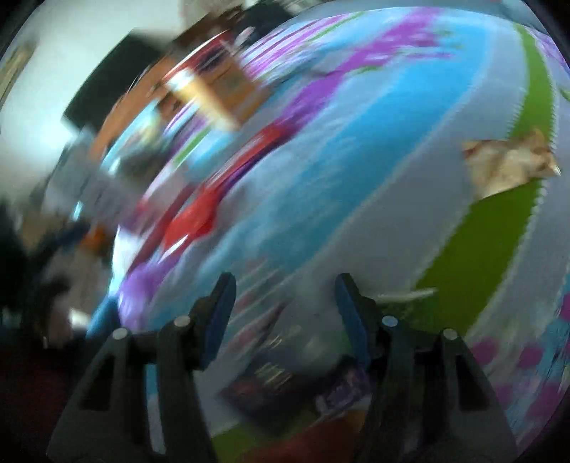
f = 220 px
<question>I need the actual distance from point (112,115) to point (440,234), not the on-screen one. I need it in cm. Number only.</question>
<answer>152.9</answer>
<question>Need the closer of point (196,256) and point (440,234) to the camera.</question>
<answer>point (440,234)</answer>
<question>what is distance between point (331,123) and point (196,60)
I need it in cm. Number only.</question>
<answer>16.5</answer>
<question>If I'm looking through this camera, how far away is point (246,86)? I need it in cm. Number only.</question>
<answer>23.5</answer>
